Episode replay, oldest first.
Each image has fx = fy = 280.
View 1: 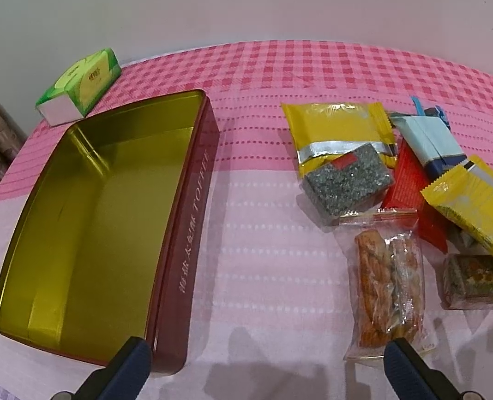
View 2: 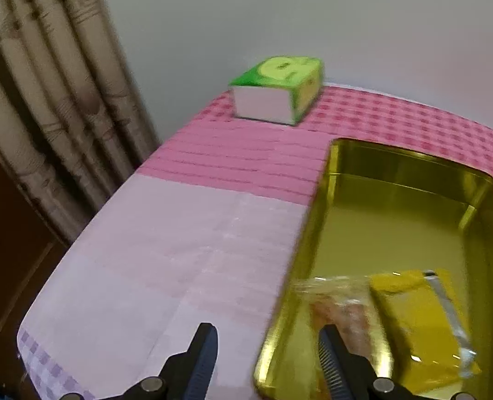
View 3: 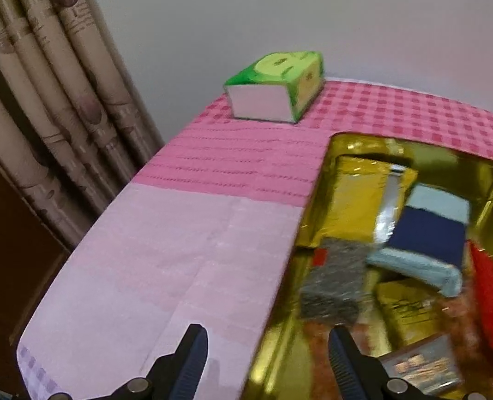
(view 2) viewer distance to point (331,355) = 8.6 centimetres
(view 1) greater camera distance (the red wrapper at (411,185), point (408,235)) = The red wrapper at (411,185)
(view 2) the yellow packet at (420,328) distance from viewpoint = 14.7 centimetres
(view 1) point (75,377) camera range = 15.9 centimetres
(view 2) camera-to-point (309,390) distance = 15.0 centimetres
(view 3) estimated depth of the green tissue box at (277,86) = 32.6 centimetres
